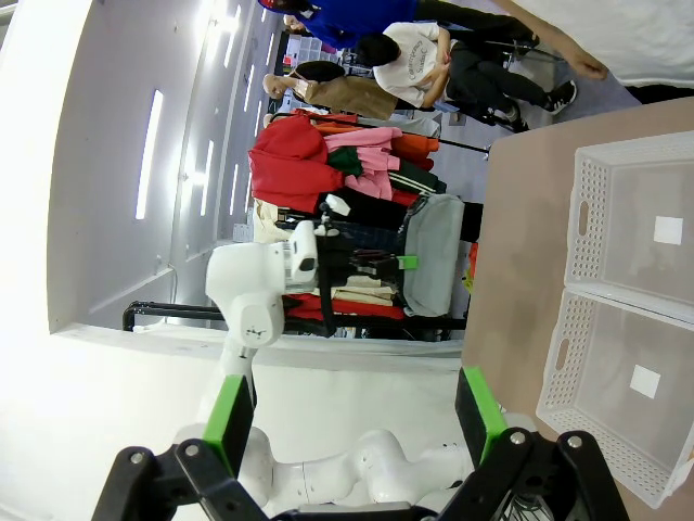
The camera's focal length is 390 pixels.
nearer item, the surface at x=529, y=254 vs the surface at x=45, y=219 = The surface at x=529, y=254
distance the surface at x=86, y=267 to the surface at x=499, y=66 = 2.56 m
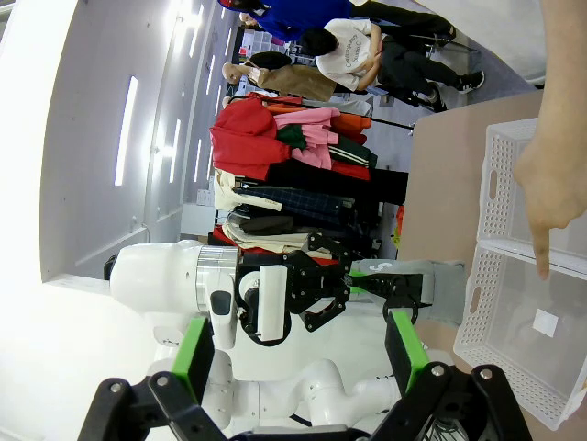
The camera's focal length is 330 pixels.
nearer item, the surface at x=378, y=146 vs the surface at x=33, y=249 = The surface at x=33, y=249
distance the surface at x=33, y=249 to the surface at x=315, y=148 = 1.80 m
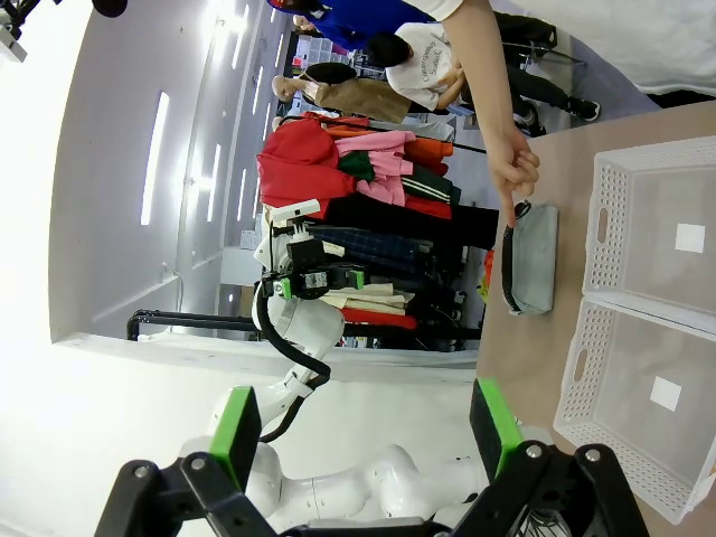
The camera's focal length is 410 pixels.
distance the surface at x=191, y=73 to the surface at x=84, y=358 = 2.82 m
